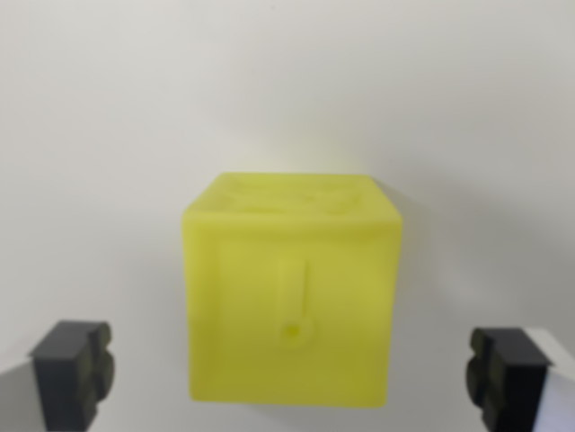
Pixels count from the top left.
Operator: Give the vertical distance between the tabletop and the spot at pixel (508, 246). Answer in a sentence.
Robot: It's 0.000m up.
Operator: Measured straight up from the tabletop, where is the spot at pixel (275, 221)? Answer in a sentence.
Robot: It's 0.051m up.
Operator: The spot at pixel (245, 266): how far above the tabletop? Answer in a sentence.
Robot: Its height is 0.052m.
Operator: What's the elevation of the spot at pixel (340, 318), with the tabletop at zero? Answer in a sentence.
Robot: It's 0.052m up.
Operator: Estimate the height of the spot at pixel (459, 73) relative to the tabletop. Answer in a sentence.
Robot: It's 0.000m up.
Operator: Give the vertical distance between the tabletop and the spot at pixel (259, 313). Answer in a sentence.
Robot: Its height is 0.052m.
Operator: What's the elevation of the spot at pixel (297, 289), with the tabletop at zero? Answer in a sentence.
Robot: Its height is 0.052m.
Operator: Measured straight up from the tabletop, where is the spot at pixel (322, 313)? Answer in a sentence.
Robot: Its height is 0.052m.
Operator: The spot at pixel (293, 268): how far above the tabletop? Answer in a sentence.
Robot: It's 0.052m up.
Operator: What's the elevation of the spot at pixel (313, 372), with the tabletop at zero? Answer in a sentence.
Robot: Its height is 0.052m.
